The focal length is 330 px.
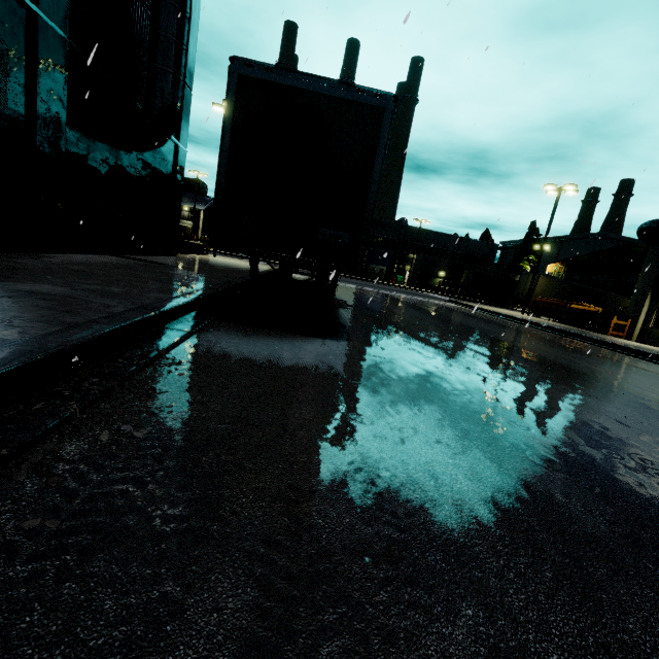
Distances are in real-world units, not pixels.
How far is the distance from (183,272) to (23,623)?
9.68m

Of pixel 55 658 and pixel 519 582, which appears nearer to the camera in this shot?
pixel 55 658

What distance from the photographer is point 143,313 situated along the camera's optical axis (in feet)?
13.2

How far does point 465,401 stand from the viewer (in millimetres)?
3980

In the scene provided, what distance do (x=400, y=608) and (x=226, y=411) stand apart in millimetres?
1776

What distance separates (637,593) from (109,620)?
2340mm

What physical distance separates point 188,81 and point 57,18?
27.0 feet

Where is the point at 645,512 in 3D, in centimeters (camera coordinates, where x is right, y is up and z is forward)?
(225, -130, 235)

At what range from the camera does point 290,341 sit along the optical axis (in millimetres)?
5215

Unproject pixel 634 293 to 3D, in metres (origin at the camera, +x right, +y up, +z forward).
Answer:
(18.31, 2.13, 19.77)

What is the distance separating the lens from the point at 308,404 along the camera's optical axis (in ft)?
10.0

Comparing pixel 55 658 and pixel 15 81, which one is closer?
pixel 55 658

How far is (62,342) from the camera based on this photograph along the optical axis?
263cm

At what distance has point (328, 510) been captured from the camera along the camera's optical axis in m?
1.79

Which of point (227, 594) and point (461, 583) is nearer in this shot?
point (227, 594)

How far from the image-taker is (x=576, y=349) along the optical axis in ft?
38.3

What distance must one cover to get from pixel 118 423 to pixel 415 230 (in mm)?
59545

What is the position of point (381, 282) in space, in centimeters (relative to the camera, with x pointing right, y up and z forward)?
(717, 646, 4544)

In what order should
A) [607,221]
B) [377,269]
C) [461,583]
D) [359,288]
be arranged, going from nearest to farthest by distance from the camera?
[461,583] < [359,288] < [377,269] < [607,221]

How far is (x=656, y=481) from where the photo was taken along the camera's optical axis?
2.85m

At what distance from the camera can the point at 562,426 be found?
374cm

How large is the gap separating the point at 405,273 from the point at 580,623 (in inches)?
2152

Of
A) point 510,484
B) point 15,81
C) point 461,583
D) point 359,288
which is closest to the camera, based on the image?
point 461,583
